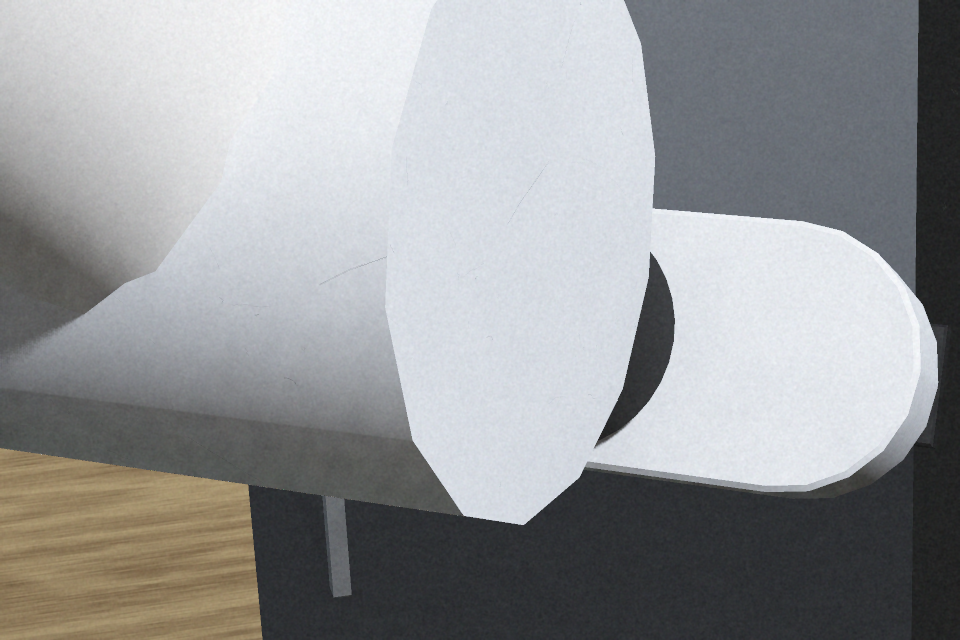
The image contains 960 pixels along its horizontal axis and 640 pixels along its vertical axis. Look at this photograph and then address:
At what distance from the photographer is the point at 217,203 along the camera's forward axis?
0.672ft

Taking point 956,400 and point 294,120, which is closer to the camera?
point 294,120

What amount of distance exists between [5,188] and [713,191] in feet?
12.320

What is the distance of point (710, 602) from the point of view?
3175mm

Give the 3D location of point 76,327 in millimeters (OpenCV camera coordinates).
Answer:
(-46, 1, 218)

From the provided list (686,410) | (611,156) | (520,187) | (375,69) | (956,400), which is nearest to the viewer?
(375,69)

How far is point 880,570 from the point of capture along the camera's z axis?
10.696 feet

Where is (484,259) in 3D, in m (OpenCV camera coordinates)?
(0.001, -0.007, 0.215)

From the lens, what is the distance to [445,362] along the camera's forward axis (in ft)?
0.686

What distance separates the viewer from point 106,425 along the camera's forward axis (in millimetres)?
228

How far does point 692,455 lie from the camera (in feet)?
1.134

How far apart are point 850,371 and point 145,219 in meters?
0.168

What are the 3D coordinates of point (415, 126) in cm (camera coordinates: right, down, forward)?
(-0.7, -2.0, 19.9)

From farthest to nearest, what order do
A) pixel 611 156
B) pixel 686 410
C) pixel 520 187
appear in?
pixel 686 410 > pixel 611 156 > pixel 520 187

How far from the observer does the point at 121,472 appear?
2.586ft

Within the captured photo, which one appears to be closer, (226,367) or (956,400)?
(226,367)

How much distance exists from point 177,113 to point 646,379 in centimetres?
15.6

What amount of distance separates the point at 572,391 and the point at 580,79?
0.126 feet

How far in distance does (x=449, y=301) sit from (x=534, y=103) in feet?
0.095

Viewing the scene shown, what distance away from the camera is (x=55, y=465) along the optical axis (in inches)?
30.75

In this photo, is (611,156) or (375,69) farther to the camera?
(611,156)

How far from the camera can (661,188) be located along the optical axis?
389.5 centimetres
